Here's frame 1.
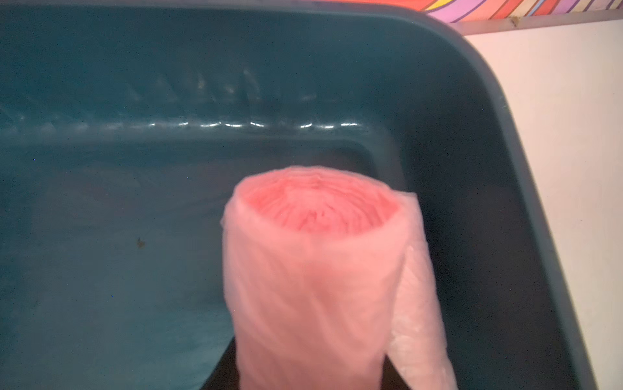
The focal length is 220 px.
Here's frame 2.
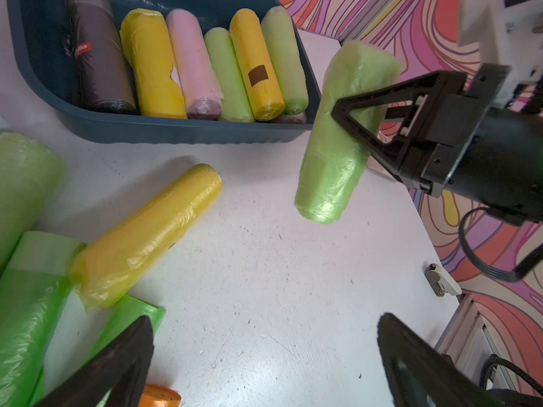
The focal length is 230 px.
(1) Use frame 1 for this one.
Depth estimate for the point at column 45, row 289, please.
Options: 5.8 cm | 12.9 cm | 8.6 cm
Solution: 12.9 cm
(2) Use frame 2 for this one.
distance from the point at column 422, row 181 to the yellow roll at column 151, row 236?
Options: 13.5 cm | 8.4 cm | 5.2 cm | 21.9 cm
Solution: 21.9 cm
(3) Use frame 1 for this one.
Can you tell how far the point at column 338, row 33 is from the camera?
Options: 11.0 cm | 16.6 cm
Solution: 11.0 cm
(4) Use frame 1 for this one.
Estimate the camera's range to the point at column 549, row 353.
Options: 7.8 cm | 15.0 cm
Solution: 7.8 cm
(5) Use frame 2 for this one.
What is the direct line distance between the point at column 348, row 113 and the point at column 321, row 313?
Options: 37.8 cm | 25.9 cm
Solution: 25.9 cm
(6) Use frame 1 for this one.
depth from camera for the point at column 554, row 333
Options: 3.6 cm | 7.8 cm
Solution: 7.8 cm
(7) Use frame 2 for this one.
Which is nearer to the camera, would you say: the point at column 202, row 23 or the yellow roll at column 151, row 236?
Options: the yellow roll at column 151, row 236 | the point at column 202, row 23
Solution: the yellow roll at column 151, row 236
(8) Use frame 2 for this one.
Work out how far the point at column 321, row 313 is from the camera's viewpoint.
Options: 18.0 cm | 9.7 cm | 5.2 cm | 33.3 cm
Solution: 33.3 cm
